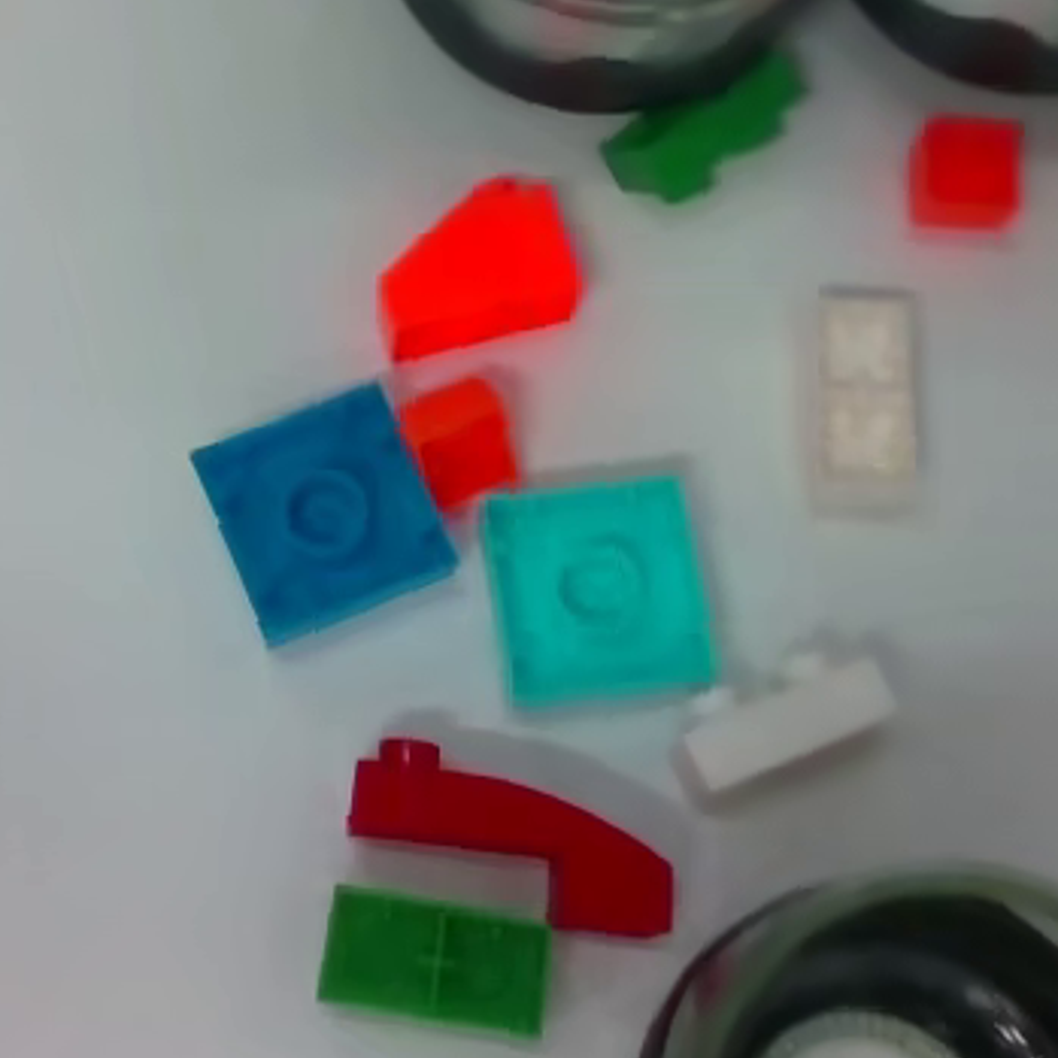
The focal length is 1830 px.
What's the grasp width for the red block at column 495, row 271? 0.9 inches
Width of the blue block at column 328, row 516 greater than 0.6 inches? yes
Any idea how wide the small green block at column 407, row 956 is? 0.6 inches
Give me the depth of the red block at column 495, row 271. 11.7 inches
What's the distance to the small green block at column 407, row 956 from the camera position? 10.4 inches
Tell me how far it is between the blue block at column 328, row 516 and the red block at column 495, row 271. 1.9 inches
